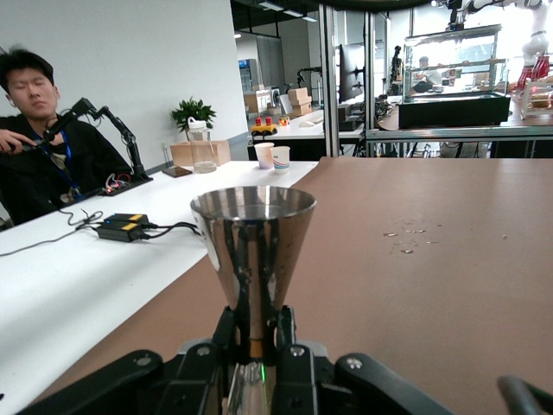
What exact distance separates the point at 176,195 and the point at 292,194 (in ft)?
3.221

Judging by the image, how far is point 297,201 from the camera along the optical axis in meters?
0.141

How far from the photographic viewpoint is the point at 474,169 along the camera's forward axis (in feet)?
3.214

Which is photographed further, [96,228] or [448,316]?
[96,228]

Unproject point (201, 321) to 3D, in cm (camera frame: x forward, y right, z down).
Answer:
(46.7, -10.8, 15.4)

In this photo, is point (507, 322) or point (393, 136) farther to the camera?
point (393, 136)

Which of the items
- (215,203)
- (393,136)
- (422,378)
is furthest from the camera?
(393,136)

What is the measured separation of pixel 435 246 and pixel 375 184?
0.376 metres

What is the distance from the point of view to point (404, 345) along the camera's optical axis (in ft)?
1.277

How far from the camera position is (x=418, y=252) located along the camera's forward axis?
57.8 centimetres

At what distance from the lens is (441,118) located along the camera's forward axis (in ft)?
5.343

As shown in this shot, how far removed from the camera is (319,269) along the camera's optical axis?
56.3cm

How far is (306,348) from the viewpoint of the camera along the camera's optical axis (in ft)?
0.396

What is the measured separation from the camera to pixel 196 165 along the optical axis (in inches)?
51.67

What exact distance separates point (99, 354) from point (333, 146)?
3.333ft

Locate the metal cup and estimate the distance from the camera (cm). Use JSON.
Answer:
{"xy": [252, 245], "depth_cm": 11.2}

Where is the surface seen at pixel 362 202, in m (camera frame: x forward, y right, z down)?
(0.824, 0.205, -0.020)

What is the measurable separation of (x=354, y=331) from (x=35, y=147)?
1.210 metres
